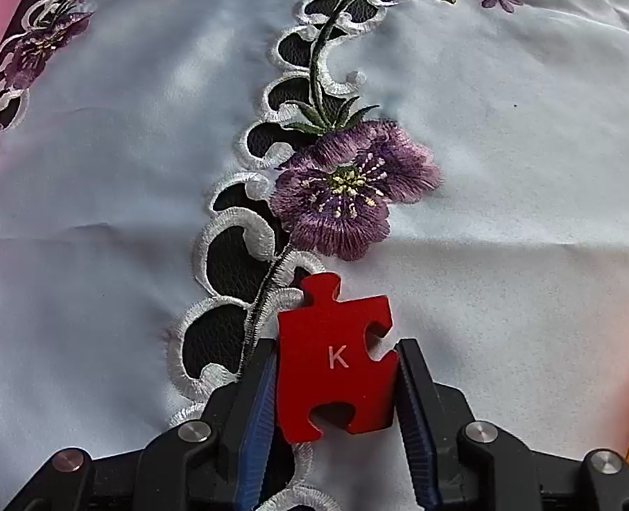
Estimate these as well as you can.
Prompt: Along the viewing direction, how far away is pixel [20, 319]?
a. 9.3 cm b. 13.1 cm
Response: b.

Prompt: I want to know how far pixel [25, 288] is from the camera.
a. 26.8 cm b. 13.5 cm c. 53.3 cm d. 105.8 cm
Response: b.

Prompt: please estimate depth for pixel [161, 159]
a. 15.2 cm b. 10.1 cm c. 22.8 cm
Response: a.

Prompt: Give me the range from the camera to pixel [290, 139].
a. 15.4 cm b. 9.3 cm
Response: a.

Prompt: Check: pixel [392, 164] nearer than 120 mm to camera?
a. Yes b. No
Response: b.

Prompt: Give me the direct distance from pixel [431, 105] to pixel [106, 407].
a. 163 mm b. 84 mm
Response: a.

